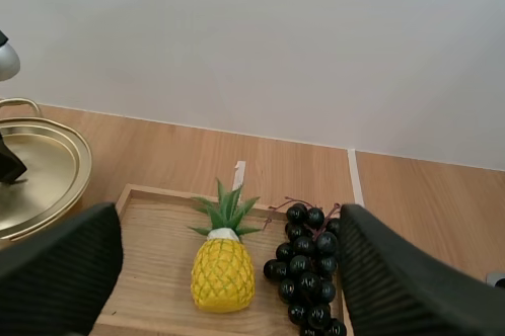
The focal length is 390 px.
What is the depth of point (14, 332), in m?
0.07
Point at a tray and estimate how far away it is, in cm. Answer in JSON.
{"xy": [151, 308], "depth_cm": 37.0}
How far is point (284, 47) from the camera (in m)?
0.51
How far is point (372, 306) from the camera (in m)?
0.09
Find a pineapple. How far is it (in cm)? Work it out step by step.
Pixel: (223, 270)
Edge pixels: (218, 312), (228, 191)
Span in the image = √((228 − 218)² + (312 − 191)²) = 121 px
Actual span ≈ 11.4 cm
Distance from the camera = focal length × actual span ÷ span in the image = 390 × 11.4 ÷ 121 = 36.7 cm
